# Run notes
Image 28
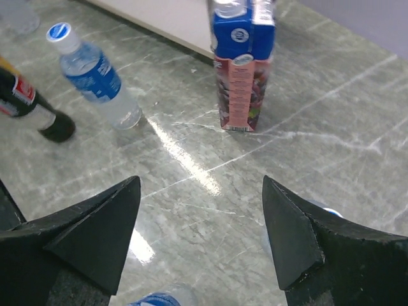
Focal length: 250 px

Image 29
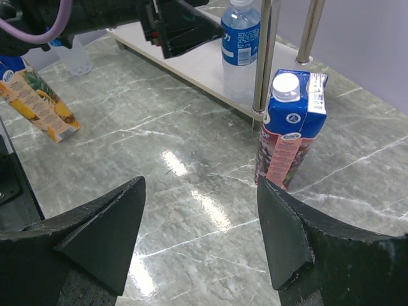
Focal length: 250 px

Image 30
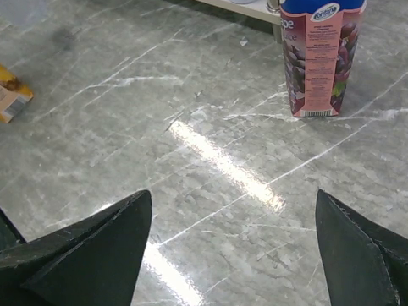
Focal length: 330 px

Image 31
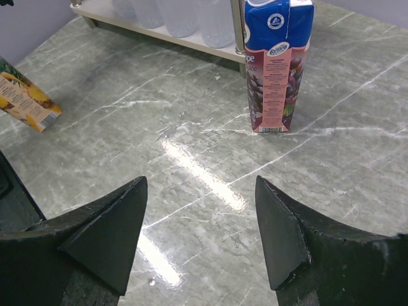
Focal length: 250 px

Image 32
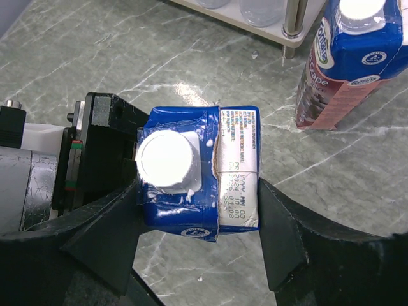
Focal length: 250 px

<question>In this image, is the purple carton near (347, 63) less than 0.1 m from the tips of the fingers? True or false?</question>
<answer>false</answer>
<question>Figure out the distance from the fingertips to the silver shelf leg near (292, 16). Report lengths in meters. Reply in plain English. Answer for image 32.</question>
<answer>Close to 0.287 m.</answer>
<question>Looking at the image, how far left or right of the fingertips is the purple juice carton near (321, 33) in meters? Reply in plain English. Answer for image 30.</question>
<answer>Roughly 0.073 m right for the purple juice carton near (321, 33).</answer>
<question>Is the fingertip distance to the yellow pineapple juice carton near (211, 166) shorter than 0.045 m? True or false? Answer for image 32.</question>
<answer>true</answer>
